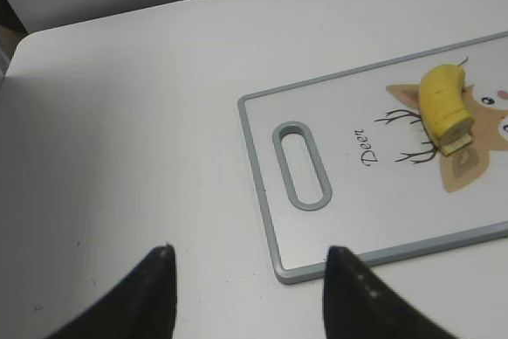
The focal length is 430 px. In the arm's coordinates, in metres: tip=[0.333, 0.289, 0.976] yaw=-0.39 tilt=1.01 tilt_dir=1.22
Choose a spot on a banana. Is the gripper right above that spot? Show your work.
Banana: at (447, 120)
Going straight down, the gripper lands: below the image
Error right in the image ≈ 0.167 m
Error up in the image ≈ 0.216 m
Image right, in the arm's axes = (cos(yaw), sin(yaw)) = (cos(-0.39), sin(-0.39)) = (0.925, -0.380)
Image up, in the arm's axes = (-sin(yaw), cos(yaw)) = (0.380, 0.925)
Move = error right · image right + error up · image up = 0.167 · (0.925, -0.380) + 0.216 · (0.380, 0.925) = (0.237, 0.136) m
Goal = tip + move = (0.333, 0.289) + (0.237, 0.136) = (0.570, 0.425) m
Distance to move = √(0.237² + 0.136²) = 0.273 m
Lined up (within 0.02 m)? 0.273 ≥ 0.02, so no
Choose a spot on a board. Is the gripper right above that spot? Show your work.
Board: at (350, 173)
Going straight down, the gripper lands: below the image
Error right in the image ≈ 0.084 m
Error up in the image ≈ 0.186 m
Image right, in the arm's axes = (cos(yaw), sin(yaw)) = (cos(-0.39), sin(-0.39)) = (0.925, -0.380)
Image up, in the arm's axes = (-sin(yaw), cos(yaw)) = (0.380, 0.925)
Move = error right · image right + error up · image up = 0.084 · (0.925, -0.380) + 0.186 · (0.380, 0.925) = (0.148, 0.140) m
Goal = tip + move = (0.333, 0.289) + (0.148, 0.140) = (0.481, 0.429) m
Distance to move = √(0.148² + 0.140²) = 0.204 m
Lined up (within 0.02 m)? 0.204 ≥ 0.02, so no
